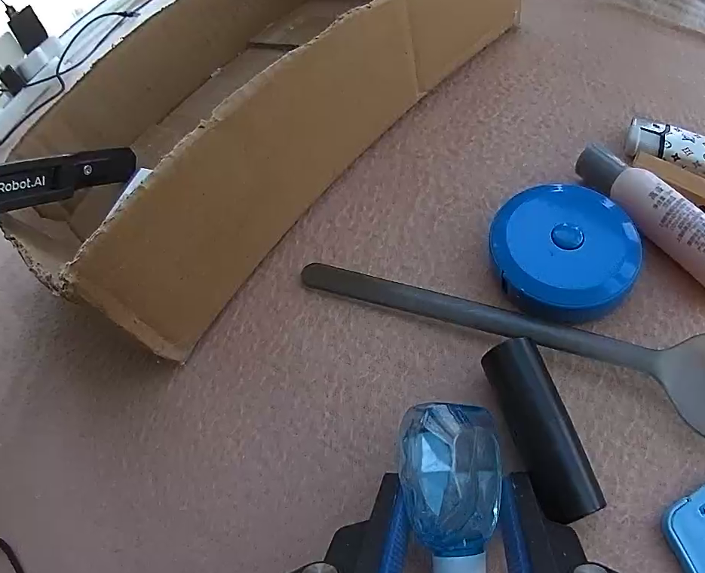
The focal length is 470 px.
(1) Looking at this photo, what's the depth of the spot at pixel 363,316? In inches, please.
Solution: 6.0 in, roughly.
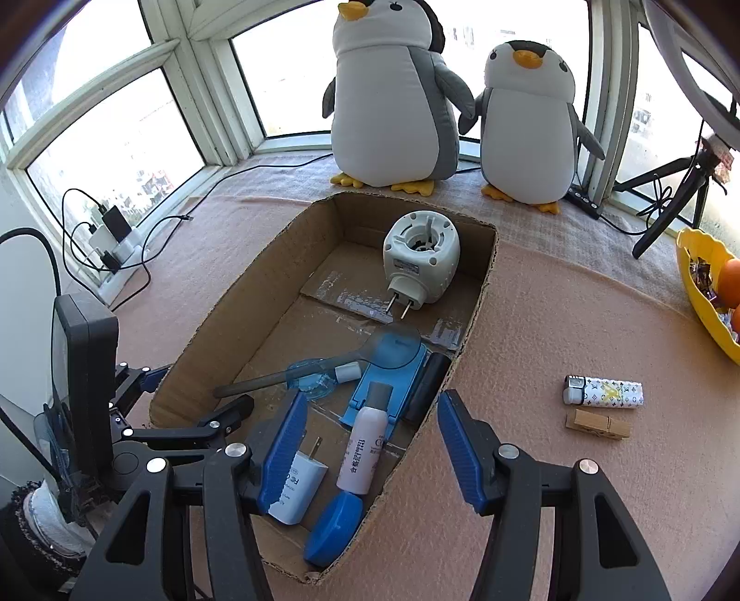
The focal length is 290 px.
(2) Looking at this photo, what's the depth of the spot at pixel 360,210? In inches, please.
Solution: 10.0 in, roughly.
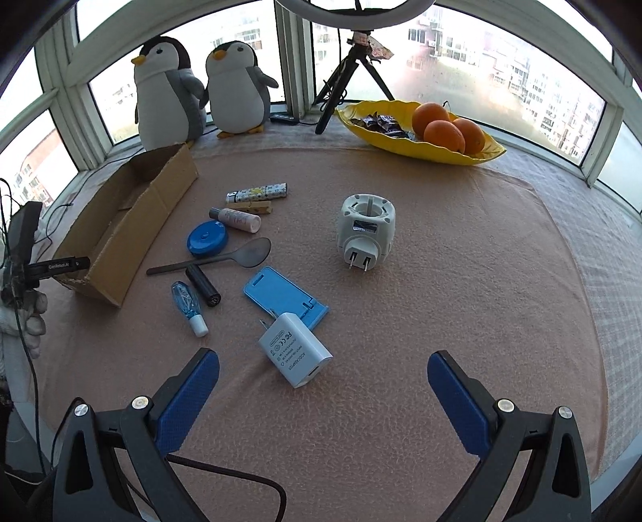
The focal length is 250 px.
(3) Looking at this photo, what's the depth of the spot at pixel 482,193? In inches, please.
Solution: 11.8 in, roughly.
